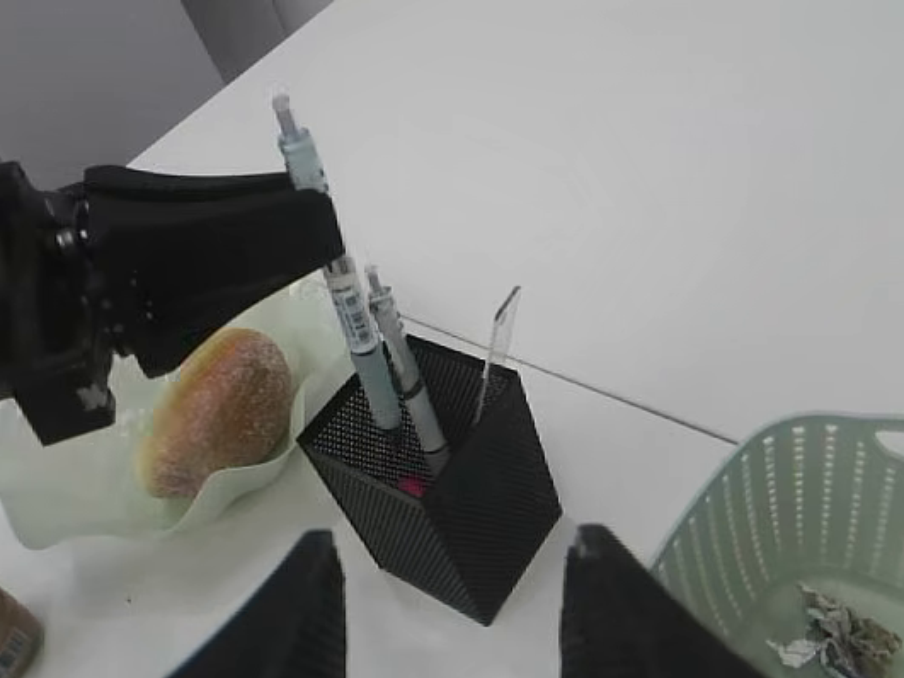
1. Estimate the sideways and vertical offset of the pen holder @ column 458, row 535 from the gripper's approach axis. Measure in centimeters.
right by 0.7cm; down by 13.0cm
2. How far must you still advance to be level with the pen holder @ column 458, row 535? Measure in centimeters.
roughly 18.7cm
